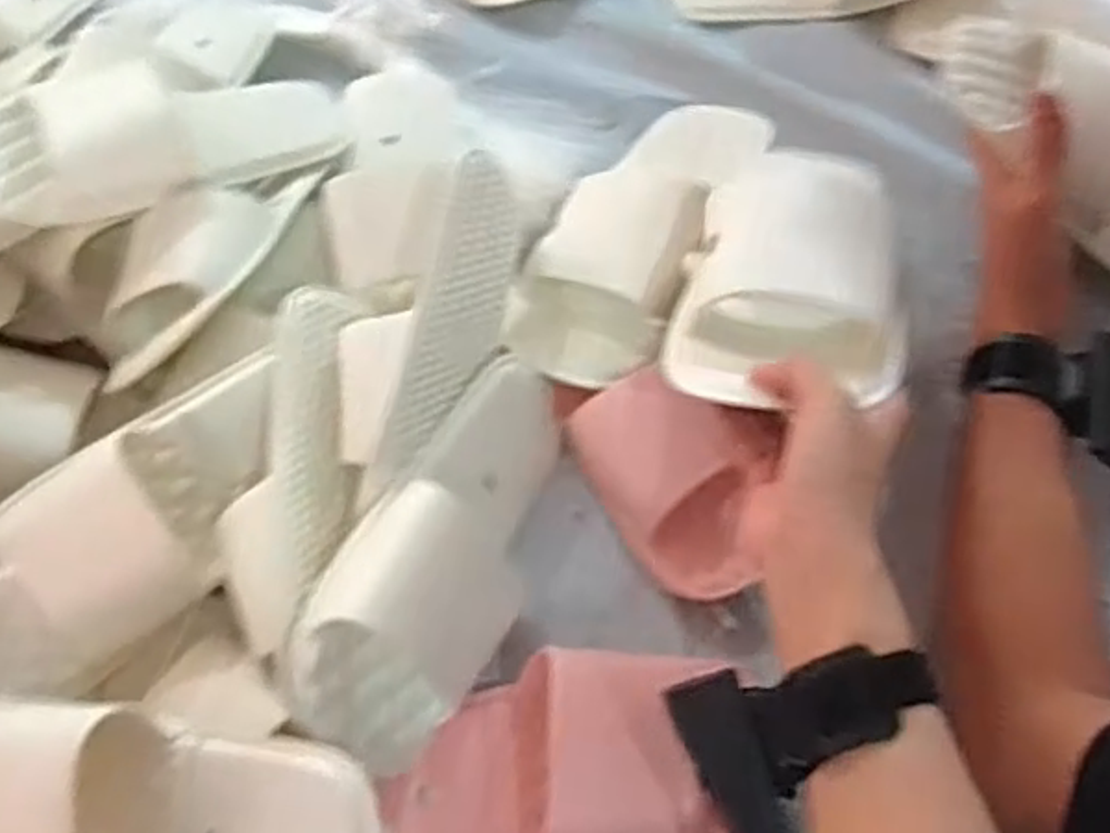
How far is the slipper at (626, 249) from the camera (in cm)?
66.9
